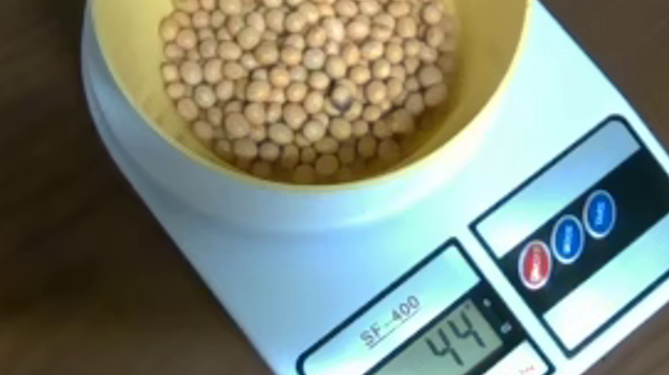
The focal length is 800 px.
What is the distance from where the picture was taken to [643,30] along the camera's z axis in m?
0.314

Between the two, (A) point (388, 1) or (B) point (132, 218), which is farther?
(B) point (132, 218)

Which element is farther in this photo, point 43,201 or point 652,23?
point 652,23

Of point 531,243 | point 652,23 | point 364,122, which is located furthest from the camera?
point 652,23

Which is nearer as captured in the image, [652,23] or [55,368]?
[55,368]

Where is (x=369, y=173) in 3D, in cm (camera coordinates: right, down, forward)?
(1.0, -0.4, 24.6)

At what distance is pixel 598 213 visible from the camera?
27.3cm

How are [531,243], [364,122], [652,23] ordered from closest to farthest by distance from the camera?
[364,122], [531,243], [652,23]

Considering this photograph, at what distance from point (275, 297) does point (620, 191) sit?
123mm

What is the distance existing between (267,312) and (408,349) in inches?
1.85

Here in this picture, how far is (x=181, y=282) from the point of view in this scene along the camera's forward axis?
28.1 cm

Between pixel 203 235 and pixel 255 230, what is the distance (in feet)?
0.059

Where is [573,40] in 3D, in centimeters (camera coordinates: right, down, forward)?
(9.1, -5.5, 31.2)

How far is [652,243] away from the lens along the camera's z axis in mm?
273

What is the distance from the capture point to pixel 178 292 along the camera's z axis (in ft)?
0.918

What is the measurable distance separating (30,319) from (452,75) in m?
0.165

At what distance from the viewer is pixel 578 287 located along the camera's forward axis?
267mm

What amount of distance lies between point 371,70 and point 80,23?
0.405 feet

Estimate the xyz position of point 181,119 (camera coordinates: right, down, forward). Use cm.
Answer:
(-4.7, -2.0, 24.7)

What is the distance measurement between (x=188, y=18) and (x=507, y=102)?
0.361 ft

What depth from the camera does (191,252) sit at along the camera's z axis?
26.0 centimetres

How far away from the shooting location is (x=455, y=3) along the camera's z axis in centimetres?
26.3

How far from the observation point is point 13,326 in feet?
0.901
